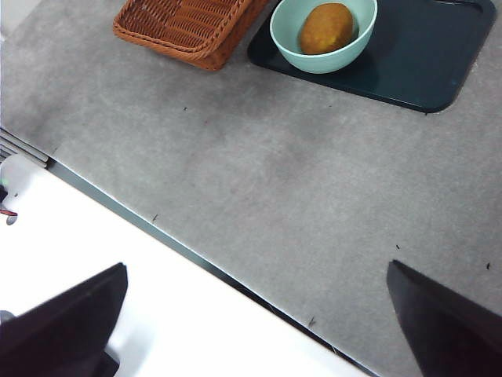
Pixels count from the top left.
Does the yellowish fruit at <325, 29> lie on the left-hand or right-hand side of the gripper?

right

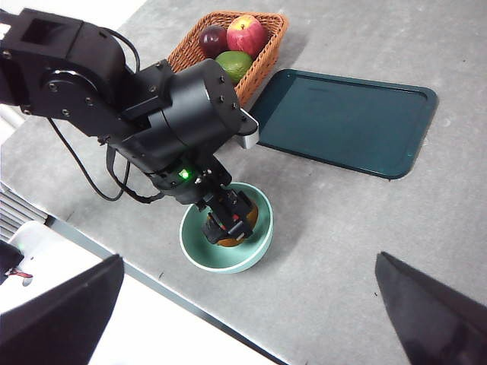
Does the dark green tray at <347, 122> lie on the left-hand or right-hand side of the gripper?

right

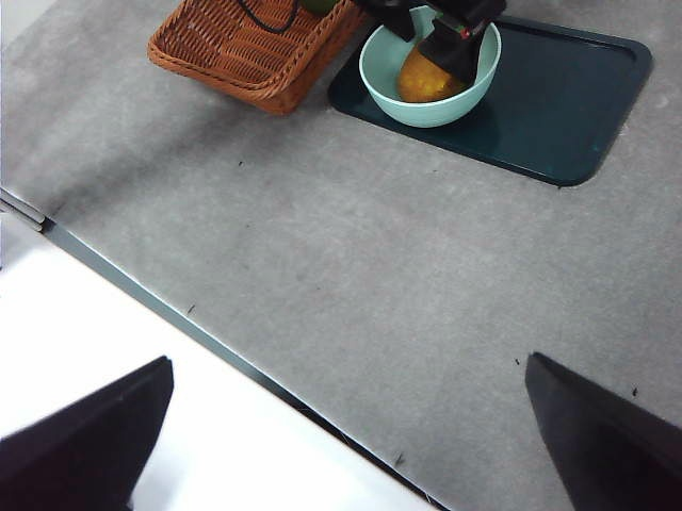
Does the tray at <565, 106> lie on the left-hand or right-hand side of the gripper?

right

